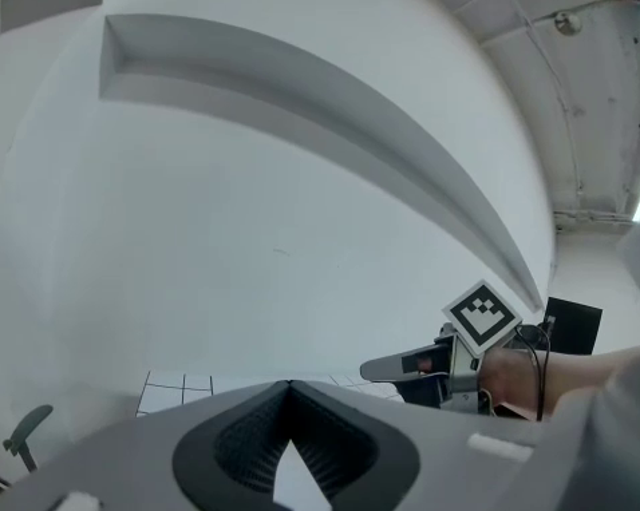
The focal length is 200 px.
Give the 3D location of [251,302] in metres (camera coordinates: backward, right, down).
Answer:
(-0.471, -0.171, 0.117)

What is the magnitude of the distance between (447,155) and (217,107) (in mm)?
678

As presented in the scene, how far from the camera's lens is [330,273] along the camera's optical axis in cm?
57.1

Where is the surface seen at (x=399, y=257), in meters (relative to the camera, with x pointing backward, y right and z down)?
(-0.698, 0.279, 0.003)

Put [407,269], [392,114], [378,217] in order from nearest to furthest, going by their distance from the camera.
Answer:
[392,114] < [378,217] < [407,269]

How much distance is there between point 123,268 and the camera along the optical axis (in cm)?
33.1

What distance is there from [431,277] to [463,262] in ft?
0.963

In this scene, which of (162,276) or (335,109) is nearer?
(162,276)

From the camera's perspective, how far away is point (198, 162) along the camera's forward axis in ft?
1.336

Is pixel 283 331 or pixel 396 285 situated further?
pixel 396 285

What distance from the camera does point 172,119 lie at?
37.0cm

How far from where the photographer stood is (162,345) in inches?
14.45

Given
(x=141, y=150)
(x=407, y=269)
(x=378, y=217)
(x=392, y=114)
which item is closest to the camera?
(x=141, y=150)

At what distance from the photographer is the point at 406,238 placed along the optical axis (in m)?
0.711

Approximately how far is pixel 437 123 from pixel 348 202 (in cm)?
38.9

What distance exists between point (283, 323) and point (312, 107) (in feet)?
2.019

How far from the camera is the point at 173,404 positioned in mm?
207

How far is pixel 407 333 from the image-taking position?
0.750 metres

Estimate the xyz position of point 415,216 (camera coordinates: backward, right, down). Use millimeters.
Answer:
(-731, 354, -151)

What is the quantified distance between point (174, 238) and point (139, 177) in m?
0.170

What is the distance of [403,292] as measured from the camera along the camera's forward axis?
71.8 centimetres

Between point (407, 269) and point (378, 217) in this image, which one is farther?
point (407, 269)

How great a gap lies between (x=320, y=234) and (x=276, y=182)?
17.9cm
